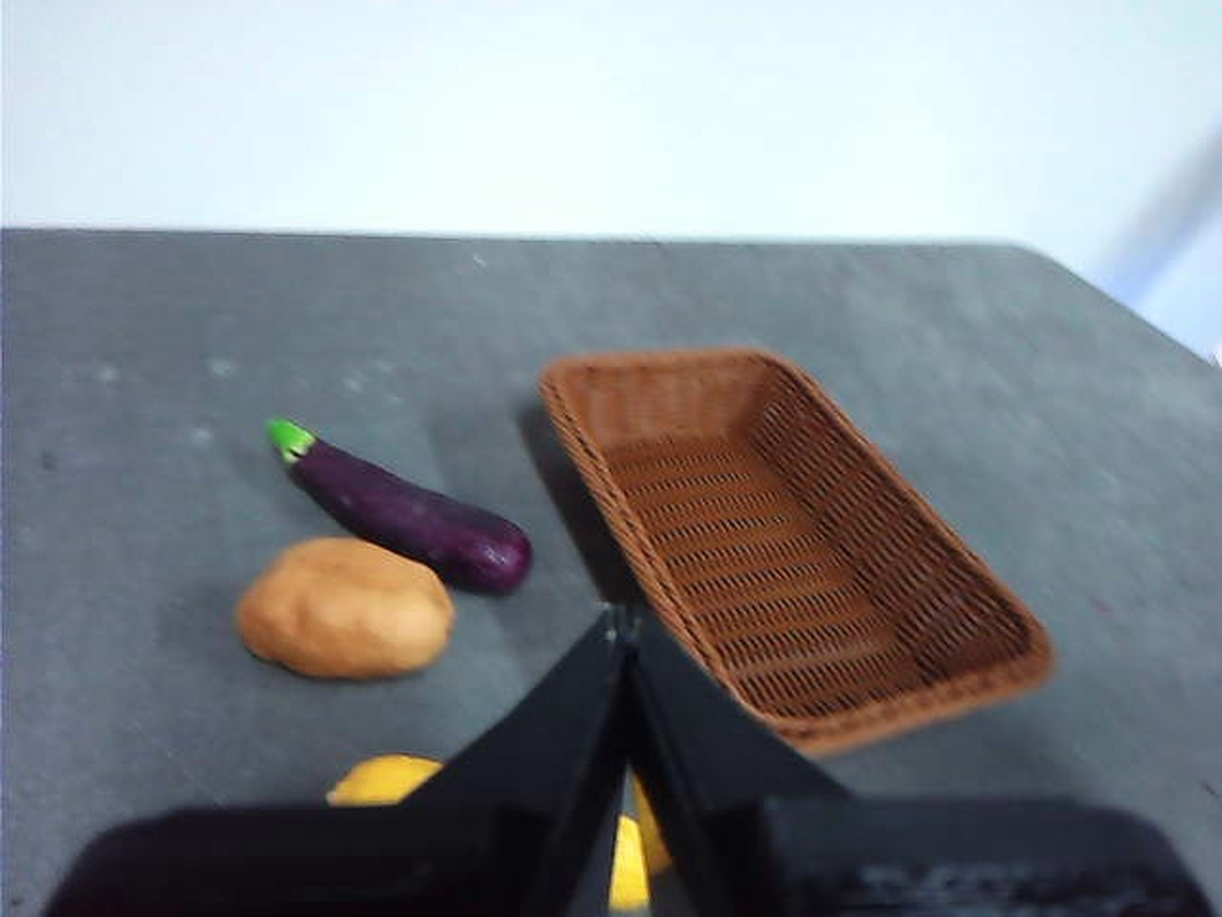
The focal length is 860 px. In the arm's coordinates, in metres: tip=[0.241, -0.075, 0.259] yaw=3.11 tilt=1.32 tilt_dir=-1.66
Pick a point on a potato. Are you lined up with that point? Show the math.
Potato: pixel (340, 606)
Going straight down, the gripper lands: below the picture
Gap right in the picture: about -0.086 m
Gap up in the picture: about 0.175 m
Picture right, in the arm's axes = (cos(yaw), sin(yaw)) = (cos(3.11), sin(3.11)) = (-1.000, 0.032)
Picture up, in the arm's axes = (-sin(yaw), cos(yaw)) = (-0.032, -1.000)
Move = gap right * picture right + gap up * picture up = -0.086 * (-1.000, 0.032) + 0.175 * (-0.032, -1.000) = (0.080, -0.178) m
New position = tip + move = (0.241, -0.075) + (0.080, -0.178) = (0.321, -0.253) m
Length of the move = sqrt(0.080^2 + (-0.178)^2) = 0.195 m
Lined up (within 0.02 m)? 0.195 >= 0.02, so no
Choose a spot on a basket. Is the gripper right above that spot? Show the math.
Basket: pixel (778, 543)
Going straight down, the gripper lands: below the picture
Gap right in the picture: about 0.144 m
Gap up in the picture: about 0.318 m
Picture right, in the arm's axes = (cos(yaw), sin(yaw)) = (cos(3.11), sin(3.11)) = (-1.000, 0.032)
Picture up, in the arm's axes = (-sin(yaw), cos(yaw)) = (-0.032, -1.000)
Move = gap right * picture right + gap up * picture up = 0.144 * (-1.000, 0.032) + 0.318 * (-0.032, -1.000) = (-0.154, -0.313) m
New position = tip + move = (0.241, -0.075) + (-0.154, -0.313) = (0.087, -0.388) m
Length of the move = sqrt((-0.154)^2 + (-0.313)^2) = 0.349 m
Lined up (within 0.02 m)? 0.349 >= 0.02, so no
